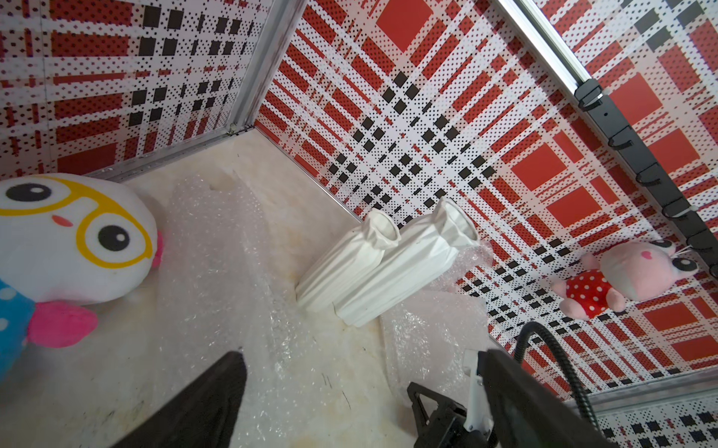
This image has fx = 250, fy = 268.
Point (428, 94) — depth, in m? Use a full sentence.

Point (428, 94) appears at a camera distance of 0.473 m.

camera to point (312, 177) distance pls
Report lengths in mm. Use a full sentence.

The camera is separated from point (312, 177) by 623 mm.

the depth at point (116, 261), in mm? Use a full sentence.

In camera coordinates, point (116, 261) has a depth of 215 mm.

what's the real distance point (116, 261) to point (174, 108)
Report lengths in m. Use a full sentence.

The actual distance between point (116, 261) and point (174, 108) is close to 0.282 m.

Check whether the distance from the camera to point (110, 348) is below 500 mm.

yes

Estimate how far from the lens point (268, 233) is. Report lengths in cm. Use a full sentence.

The estimated depth of point (268, 233) from the camera is 41.5 cm.

